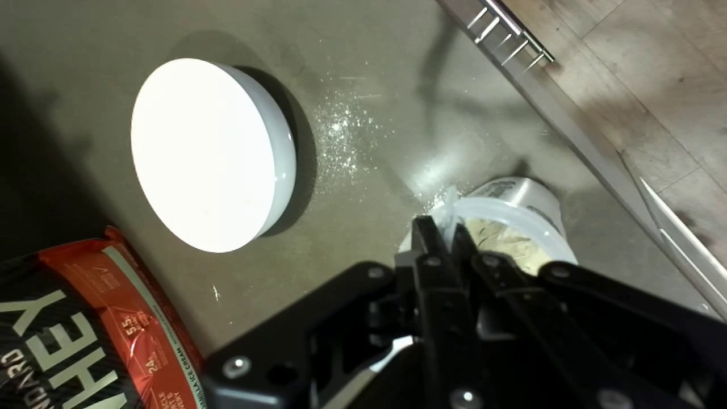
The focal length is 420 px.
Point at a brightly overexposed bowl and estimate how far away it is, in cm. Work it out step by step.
Pixel: (213, 148)
Endpoints: (162, 64), (259, 235)
Size in pixels = sqrt((259 - 162)**2 + (235 - 64)**2) = 197 px
Physical size ~ 16.3 cm
Distance = focal length * physical size / size in pixels = 420 * 16.3 / 197 = 34.8 cm
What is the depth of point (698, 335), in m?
0.094
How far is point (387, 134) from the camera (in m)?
0.345
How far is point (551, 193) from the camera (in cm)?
29.6
